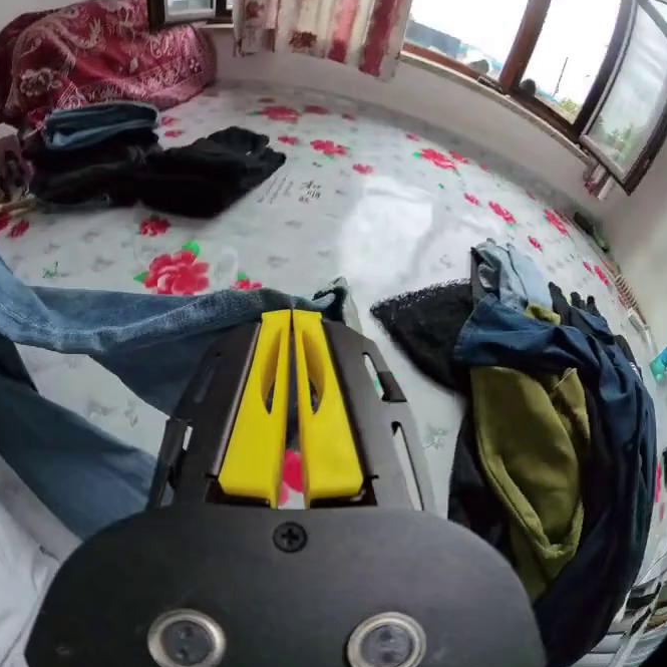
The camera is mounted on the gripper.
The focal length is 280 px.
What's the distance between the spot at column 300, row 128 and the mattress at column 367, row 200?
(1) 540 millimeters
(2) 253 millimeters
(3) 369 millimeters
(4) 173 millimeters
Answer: (1) 540 millimeters
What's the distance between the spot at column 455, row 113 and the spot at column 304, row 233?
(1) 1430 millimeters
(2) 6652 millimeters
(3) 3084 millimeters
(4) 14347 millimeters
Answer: (1) 1430 millimeters
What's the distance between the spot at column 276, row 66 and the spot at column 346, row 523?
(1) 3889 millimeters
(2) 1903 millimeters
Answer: (2) 1903 millimeters
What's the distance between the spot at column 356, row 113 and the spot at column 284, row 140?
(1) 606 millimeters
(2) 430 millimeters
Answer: (1) 606 millimeters
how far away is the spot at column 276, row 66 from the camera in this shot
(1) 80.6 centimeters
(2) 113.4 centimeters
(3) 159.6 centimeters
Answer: (2) 113.4 centimeters
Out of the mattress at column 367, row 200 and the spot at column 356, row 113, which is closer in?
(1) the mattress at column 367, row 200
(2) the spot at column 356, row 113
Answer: (1) the mattress at column 367, row 200
